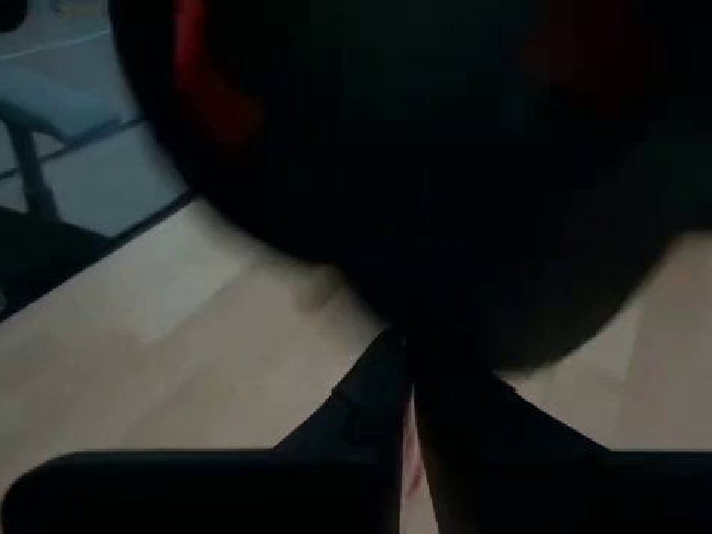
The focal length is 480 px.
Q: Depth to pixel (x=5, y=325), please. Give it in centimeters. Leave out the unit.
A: 35.6
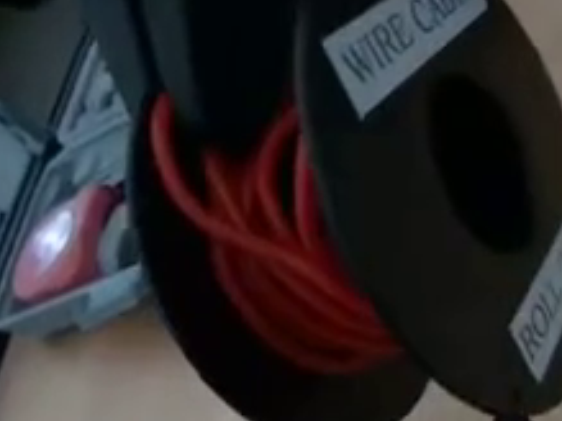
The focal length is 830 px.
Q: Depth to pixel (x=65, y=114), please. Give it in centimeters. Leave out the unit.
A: 53.8
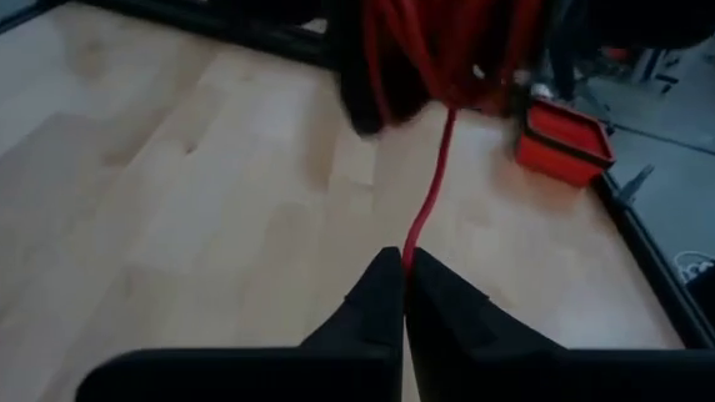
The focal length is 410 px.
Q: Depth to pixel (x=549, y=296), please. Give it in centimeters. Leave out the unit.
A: 35.7
